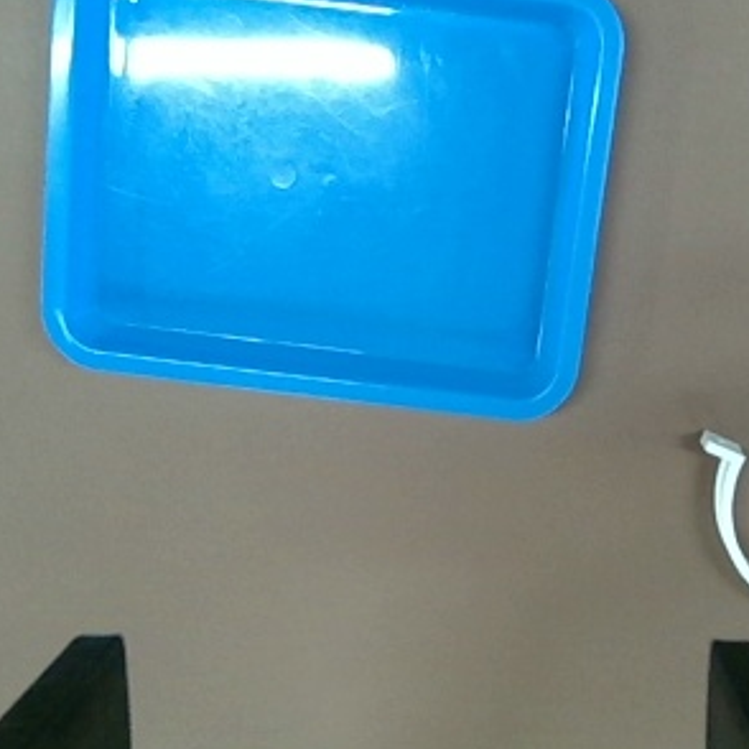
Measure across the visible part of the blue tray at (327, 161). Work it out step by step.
Actual size ≈ 33.0 cm
Edges: (50, 141), (599, 205)
Size in the image = √((599 − 50)² + (205 − 141)²) = 553 px
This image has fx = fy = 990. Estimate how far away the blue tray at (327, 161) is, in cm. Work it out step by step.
Depth = focal length × actual size ÷ size in the image = 990 × 33.0 ÷ 553 = 59.1 cm
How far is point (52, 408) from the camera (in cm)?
64.7
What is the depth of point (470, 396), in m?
0.613
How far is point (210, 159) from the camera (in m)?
0.613
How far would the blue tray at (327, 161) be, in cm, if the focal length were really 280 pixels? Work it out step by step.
Depth = focal length × actual size ÷ size in the image = 280 × 33.0 ÷ 553 = 16.7 cm
